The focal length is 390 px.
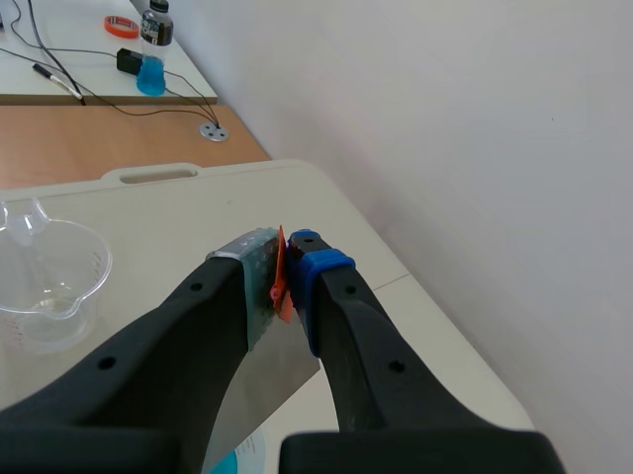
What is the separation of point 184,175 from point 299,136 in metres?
0.41

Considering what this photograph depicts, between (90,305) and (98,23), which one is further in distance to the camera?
(98,23)

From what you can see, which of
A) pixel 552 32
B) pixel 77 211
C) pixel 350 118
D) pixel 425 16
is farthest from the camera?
pixel 350 118

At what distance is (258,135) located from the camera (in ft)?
3.35

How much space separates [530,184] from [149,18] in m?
0.85

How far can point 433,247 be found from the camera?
2.295ft

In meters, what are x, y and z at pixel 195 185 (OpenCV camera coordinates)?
(-0.173, -0.067, 0.524)

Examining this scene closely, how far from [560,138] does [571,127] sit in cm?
1.8

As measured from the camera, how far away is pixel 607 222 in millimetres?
494

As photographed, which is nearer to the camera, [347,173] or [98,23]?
[347,173]

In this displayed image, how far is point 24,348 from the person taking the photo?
31.7 cm

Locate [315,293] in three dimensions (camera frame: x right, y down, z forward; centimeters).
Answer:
(-0.2, 1.6, 10.3)

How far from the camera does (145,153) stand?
83.7 centimetres

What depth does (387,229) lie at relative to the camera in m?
0.77

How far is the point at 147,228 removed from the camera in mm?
453

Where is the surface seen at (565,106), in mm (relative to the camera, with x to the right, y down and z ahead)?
(318, -169, 502)

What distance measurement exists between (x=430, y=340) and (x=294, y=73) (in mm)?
651

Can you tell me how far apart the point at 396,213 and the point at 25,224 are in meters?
0.58

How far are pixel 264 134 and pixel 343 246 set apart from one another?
1.802ft

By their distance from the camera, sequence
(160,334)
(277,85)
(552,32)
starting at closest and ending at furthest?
(160,334) < (552,32) < (277,85)

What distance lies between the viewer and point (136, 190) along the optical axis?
1.574ft

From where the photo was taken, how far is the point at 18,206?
403mm

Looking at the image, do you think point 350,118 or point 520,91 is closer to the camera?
point 520,91
